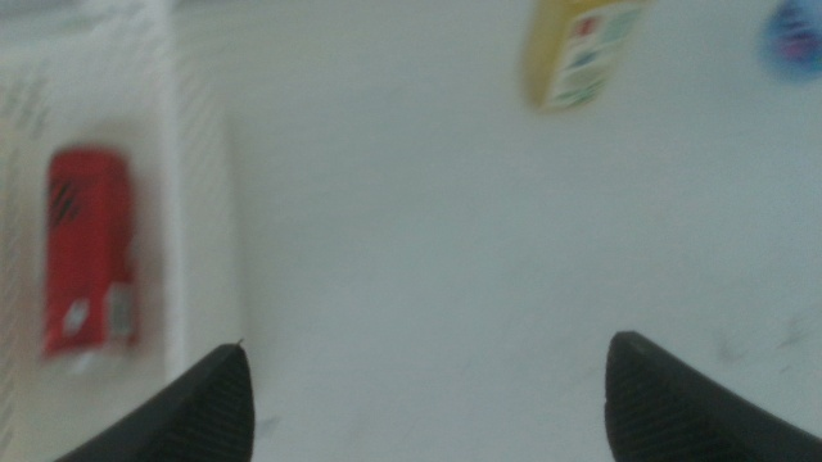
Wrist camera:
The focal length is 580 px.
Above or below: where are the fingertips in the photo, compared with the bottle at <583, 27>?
below
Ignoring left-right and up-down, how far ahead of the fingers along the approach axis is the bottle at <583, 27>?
around 27.7 cm
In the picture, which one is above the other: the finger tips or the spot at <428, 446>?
the finger tips
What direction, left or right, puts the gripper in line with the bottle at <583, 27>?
right
